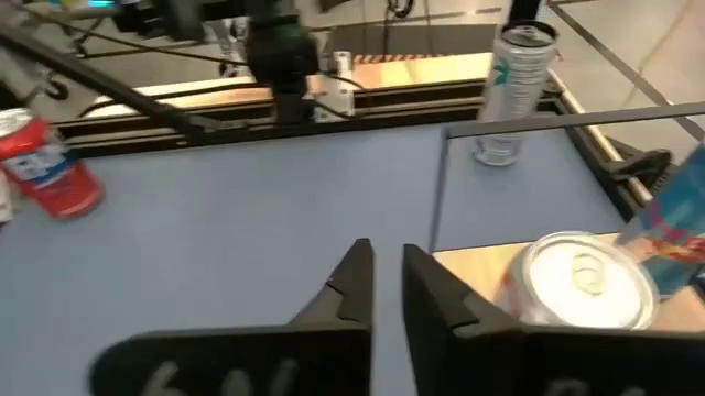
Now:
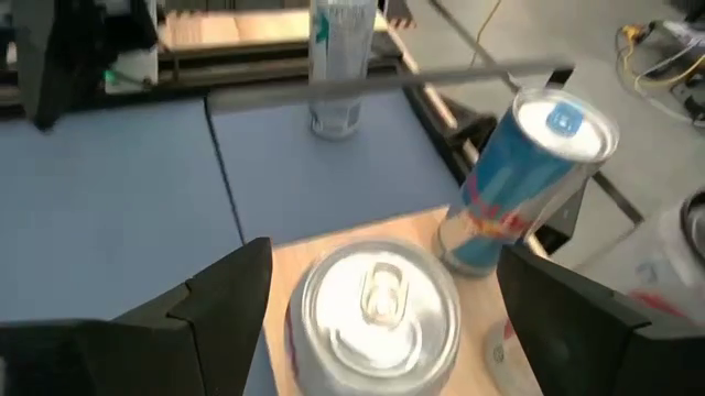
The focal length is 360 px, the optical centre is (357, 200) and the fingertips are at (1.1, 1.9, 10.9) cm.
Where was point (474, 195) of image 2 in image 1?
[656, 219]
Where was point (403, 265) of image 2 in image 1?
[602, 257]
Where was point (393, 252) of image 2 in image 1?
[593, 247]
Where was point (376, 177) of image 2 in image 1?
[536, 203]
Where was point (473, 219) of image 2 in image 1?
[652, 242]
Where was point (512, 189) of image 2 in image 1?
[701, 215]
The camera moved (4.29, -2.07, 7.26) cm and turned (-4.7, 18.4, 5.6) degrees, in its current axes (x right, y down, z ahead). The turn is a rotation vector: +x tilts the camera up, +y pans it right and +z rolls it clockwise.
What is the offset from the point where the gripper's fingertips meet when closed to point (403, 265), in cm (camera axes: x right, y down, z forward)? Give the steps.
Same point in image 1: (602, 257)
Lens distortion: small
With the camera's turn undone = (602, 257) rotated by (4.7, -18.4, -5.6) degrees = (460, 206)
Shift in y = 206 - 265 = -59 px
Pixels from centre = 206 - 200 = 6 px
Depth = (focal length · move down - pixels from centre · move ahead) / shift = (360 · (-2.07) - 6 · 7.26) / (-59) = (-745.2 - 43.56) / (-59) = -788.76 / (-59) = 13.4 cm
Right of the camera = (x - centre x) · depth / focal length = (403 - 357) · 13.4 / 360 = 1.7 cm
Down from the camera = (y - centre y) · depth / focal length = (265 - 200) · 13.4 / 360 = 2.4 cm
Offset = (right, down, depth) - fingertips = (1.7, 2.4, 13.4) - (1.1, 1.9, 10.9) = (0.6, 0.5, 2.5) cm
Between the fingers? no
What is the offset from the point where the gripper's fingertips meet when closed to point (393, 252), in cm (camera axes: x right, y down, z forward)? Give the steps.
Same point in image 1: (593, 247)
Lens distortion: small
With the camera's turn undone = (593, 247) rotated by (4.7, -18.4, -5.6) degrees = (453, 198)
Shift in x = 453 - 393 = 60 px
Pixels from centre = 453 - 357 = 96 px
Depth = (focal length · move right - pixels from centre · move ahead) / shift = (360 · 4.29 - 96 · 7.26) / 60 = (1544.4 - 696.96) / 60 = 847.44 / 60 = 14.1 cm
Right of the camera = (x - centre x) · depth / focal length = (393 - 357) · 14.1 / 360 = 1.4 cm
Down from the camera = (y - centre y) · depth / focal length = (252 - 200) · 14.1 / 360 = 2.0 cm
Offset = (right, down, depth) - fingertips = (1.4, 2.0, 14.1) - (1.1, 1.9, 10.9) = (0.3, 0.1, 3.2) cm
Between the fingers? no
